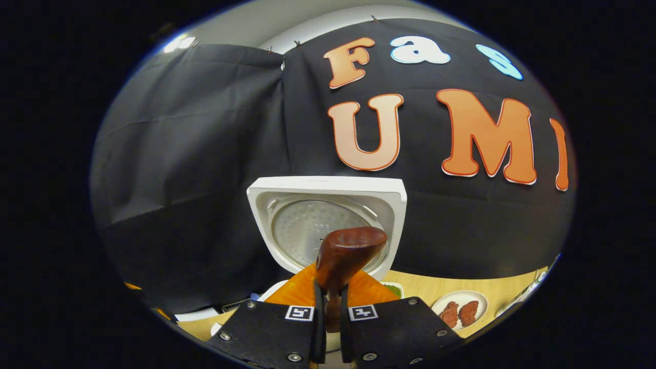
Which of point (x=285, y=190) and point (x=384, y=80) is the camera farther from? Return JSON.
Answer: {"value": "point (x=384, y=80)"}
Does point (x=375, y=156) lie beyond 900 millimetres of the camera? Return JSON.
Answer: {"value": false}
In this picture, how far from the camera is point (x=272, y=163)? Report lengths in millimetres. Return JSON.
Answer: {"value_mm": 797}
